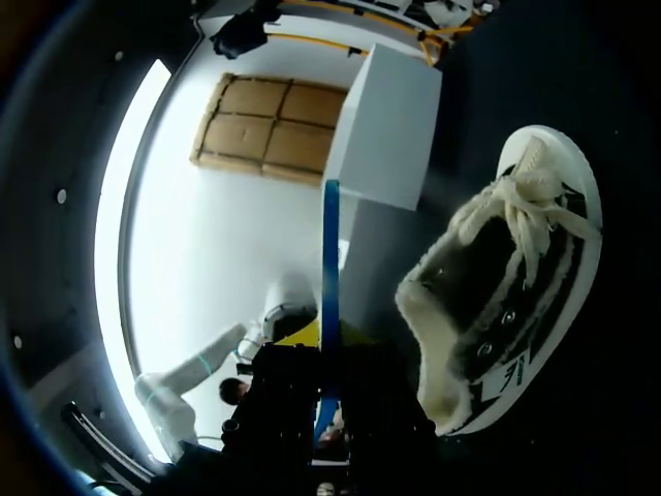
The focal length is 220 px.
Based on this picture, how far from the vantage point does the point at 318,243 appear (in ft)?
5.169

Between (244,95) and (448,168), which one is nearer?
(448,168)

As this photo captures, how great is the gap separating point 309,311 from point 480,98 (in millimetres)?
396

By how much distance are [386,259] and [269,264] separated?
1260 millimetres

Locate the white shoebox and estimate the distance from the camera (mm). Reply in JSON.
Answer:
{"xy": [386, 134], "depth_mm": 307}

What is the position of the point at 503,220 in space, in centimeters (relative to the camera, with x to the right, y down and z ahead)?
(9.5, -1.3, 9.2)

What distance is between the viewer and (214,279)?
1506 mm

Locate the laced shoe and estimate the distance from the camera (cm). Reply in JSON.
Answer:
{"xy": [506, 300], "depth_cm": 7.2}

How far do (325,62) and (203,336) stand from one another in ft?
8.384

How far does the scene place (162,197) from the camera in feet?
4.542

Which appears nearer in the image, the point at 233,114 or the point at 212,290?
the point at 233,114

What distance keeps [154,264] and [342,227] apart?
1622mm

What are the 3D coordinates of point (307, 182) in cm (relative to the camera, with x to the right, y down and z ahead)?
(-15.4, -42.2, 142.9)

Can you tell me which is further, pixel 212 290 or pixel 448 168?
pixel 212 290

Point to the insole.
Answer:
(331, 269)

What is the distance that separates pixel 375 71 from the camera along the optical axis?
274mm

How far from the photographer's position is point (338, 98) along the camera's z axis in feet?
4.373

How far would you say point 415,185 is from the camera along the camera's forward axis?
334mm

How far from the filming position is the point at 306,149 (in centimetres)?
136.2

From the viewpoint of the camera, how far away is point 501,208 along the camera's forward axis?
0.300 ft
